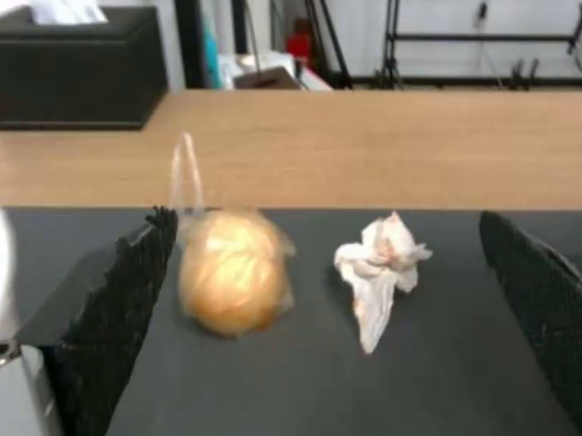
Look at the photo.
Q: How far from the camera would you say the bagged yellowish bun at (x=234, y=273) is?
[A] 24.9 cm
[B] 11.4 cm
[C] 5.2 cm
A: [A] 24.9 cm
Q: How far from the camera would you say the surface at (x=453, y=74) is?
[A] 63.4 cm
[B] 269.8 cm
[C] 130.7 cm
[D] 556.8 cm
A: [B] 269.8 cm
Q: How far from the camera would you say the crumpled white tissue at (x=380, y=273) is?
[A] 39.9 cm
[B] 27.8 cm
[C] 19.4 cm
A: [B] 27.8 cm
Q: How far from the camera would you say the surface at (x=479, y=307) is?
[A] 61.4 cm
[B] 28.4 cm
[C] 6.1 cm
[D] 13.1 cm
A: [B] 28.4 cm
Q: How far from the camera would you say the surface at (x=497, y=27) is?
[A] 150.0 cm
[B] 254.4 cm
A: [B] 254.4 cm
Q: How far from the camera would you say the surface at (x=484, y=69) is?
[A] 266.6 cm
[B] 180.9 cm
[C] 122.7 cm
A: [A] 266.6 cm
